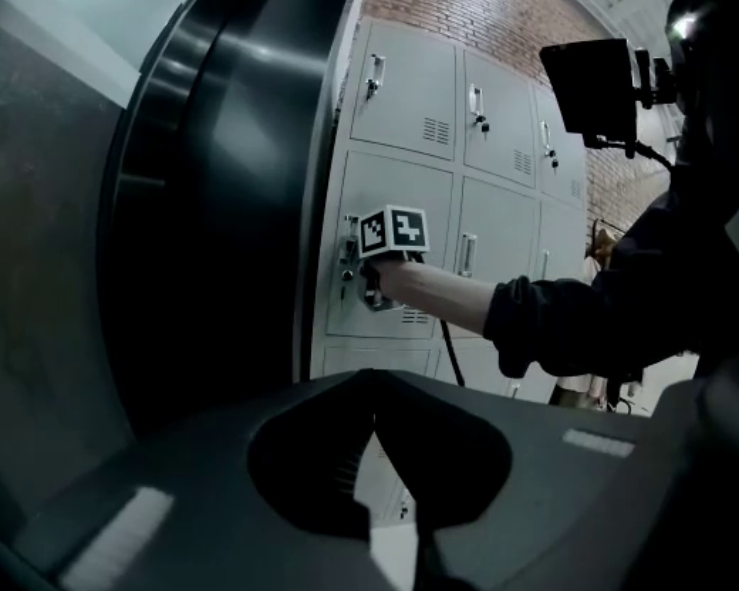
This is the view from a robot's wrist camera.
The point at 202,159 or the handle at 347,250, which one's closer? the point at 202,159
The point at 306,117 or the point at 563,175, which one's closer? the point at 306,117
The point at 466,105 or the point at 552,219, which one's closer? the point at 466,105
